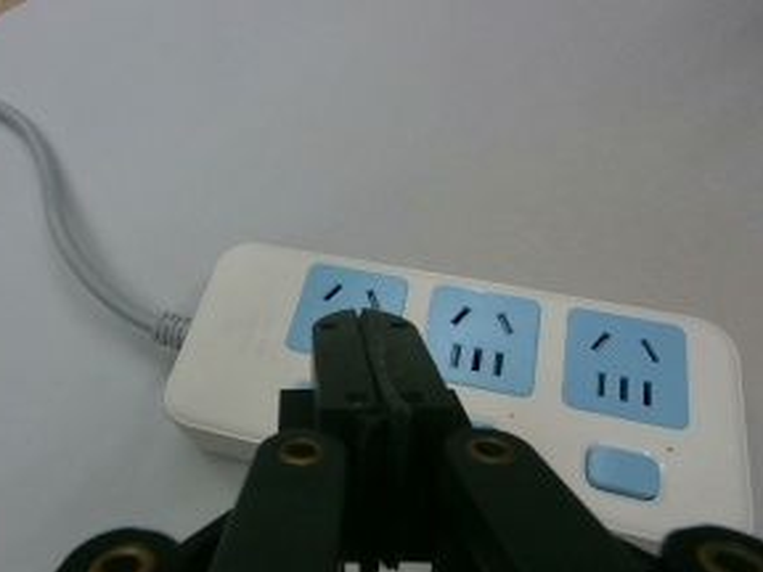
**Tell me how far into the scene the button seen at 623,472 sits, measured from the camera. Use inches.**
6.1 inches

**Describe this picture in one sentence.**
A black gripper is held over a white power strip with blue socket panels and a grey cord, lying on a plain pale surface.

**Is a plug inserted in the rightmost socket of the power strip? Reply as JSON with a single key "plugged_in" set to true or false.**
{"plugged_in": false}

